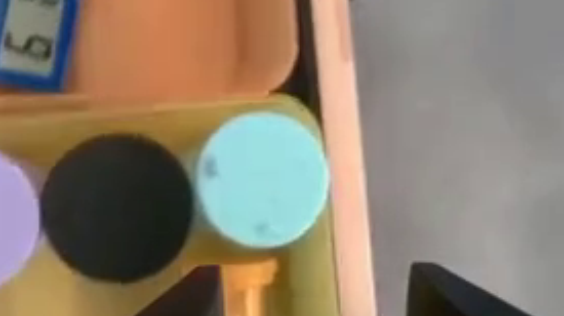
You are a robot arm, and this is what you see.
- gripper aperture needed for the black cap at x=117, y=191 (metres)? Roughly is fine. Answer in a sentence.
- Side to side, the width of the black cap at x=117, y=191 is about 0.04m.
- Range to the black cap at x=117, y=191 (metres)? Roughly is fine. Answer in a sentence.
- Seen from the camera, the black cap at x=117, y=191 lies at a depth of 0.20m.
